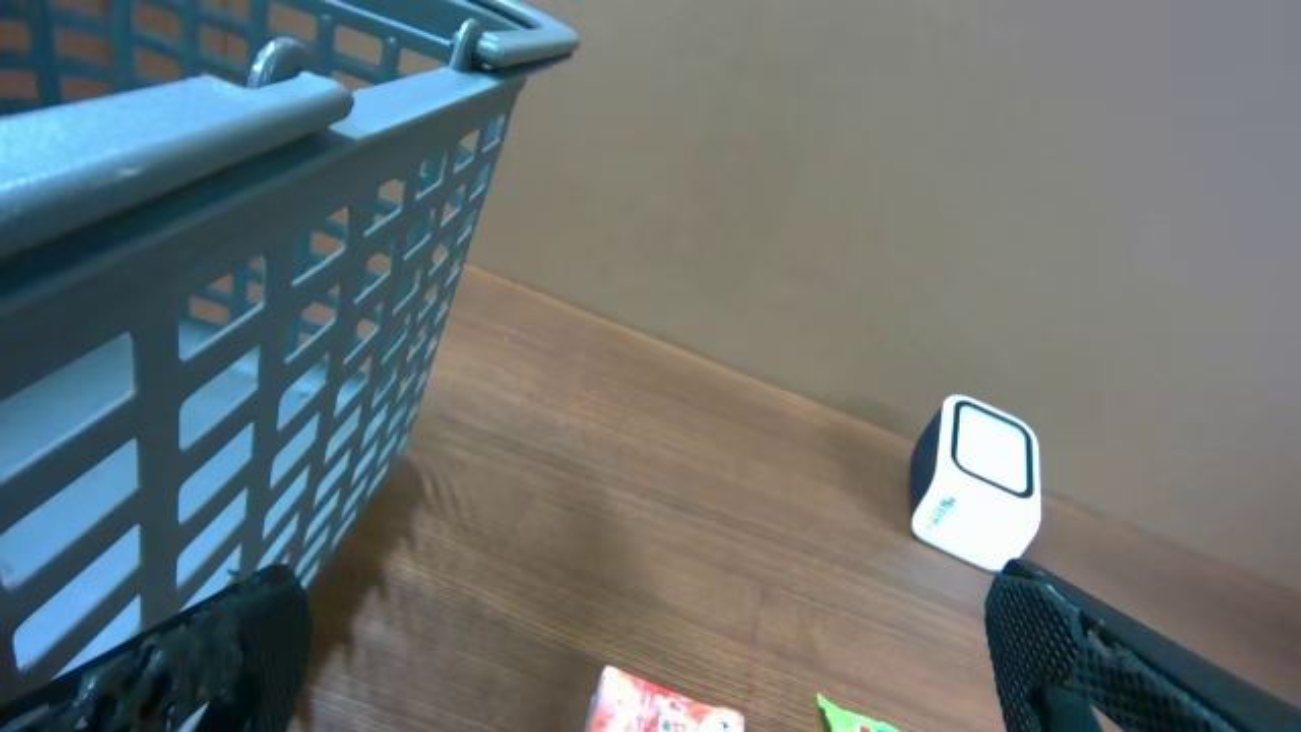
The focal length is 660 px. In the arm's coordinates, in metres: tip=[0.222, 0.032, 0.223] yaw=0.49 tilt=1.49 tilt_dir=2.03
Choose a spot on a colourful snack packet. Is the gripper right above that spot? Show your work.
Colourful snack packet: at (639, 698)
Going straight down, the gripper lands: below the image
Gap right in the image ≈ 0.066 m
Gap up in the image ≈ 0.124 m
Image right, in the arm's axes = (cos(yaw), sin(yaw)) = (cos(0.49), sin(0.49)) = (0.882, 0.471)
Image up, in the arm's axes = (-sin(yaw), cos(yaw)) = (-0.471, 0.882)
Move = gap right × image right + gap up × image up = 0.066 × (0.882, 0.471) + 0.124 × (-0.471, 0.882) = (0.000, 0.140) m
Target = tip + move = (0.222, 0.032) + (0.000, 0.140) = (0.222, 0.172) m
Distance to move = √(0.000² + 0.140²) = 0.140 m
Lined up (within 0.02 m)? 0.140 ≥ 0.02, so no
